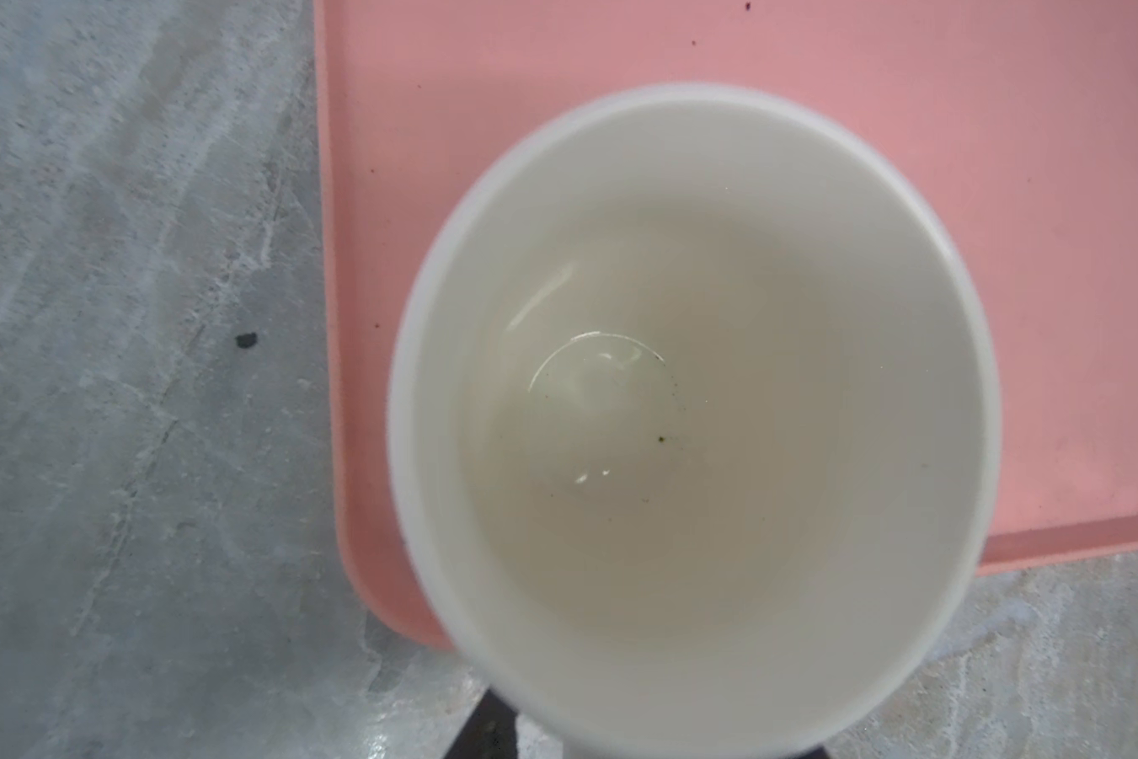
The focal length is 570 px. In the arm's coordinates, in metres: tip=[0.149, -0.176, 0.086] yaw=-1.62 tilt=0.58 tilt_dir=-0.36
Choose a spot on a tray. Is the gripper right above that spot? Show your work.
Tray: pixel (1067, 36)
Spot straight below the gripper: (566, 593)
Offset right in the image ≈ 0.189 m
Offset up in the image ≈ 0.186 m
Image right, in the arm's axes = (cos(yaw), sin(yaw)) = (cos(-1.62), sin(-1.62)) = (-0.049, -0.999)
Image up, in the arm's axes = (-sin(yaw), cos(yaw)) = (0.999, -0.049)
Move = offset right × image right + offset up × image up = 0.189 × (-0.049, -0.999) + 0.186 × (0.999, -0.049) = (0.177, -0.198) m
Goal = tip + move = (0.149, -0.176) + (0.177, -0.198) = (0.326, -0.374) m
Length of the move = √(0.177² + (-0.198)²) = 0.266 m
Lined up (within 0.02 m)? 0.266 ≥ 0.02, so no
